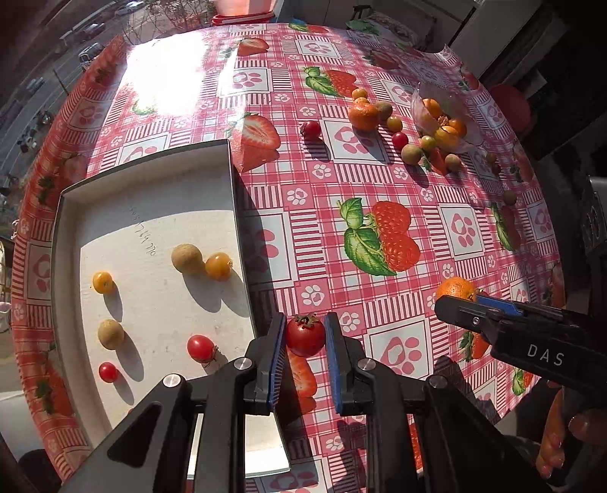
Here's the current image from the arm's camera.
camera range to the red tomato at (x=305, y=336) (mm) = 108
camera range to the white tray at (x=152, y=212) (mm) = 186
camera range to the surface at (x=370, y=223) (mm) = 226
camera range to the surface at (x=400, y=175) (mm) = 248
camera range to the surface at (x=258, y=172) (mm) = 218
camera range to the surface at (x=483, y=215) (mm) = 263
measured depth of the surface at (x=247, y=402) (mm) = 65
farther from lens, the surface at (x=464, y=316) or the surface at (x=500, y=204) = surface at (x=500, y=204)
